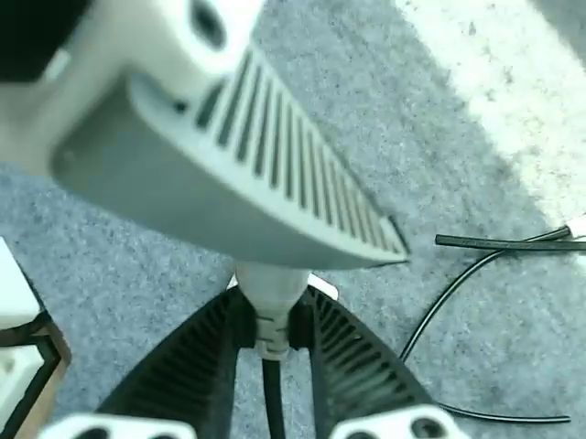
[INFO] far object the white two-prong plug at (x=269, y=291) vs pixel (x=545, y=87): Pixel (x=545, y=87).
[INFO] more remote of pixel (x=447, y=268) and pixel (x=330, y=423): Pixel (x=447, y=268).
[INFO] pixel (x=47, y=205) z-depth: 20 centimeters.
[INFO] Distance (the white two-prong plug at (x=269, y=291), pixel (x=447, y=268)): 14 centimeters.
